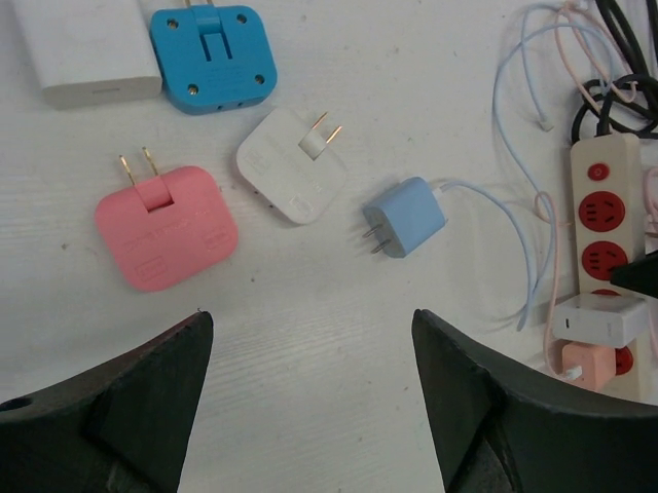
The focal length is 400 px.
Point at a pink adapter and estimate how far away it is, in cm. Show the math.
Location: (168, 226)
Edge pixels: (106, 240), (216, 186)
Size in pixels = sqrt((216 - 106)^2 + (240 - 186)^2) = 123 px
Physical size: about 6.3 cm
Distance from the camera = focal length * physical size / size in pixels = 400 * 6.3 / 123 = 20.5 cm
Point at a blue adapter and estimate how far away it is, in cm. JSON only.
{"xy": [213, 53], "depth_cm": 22.6}
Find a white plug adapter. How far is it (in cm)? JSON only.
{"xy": [592, 318], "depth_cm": 33.0}
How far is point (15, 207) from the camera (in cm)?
19.8
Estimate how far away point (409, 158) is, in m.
0.30
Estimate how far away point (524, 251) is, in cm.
35.9
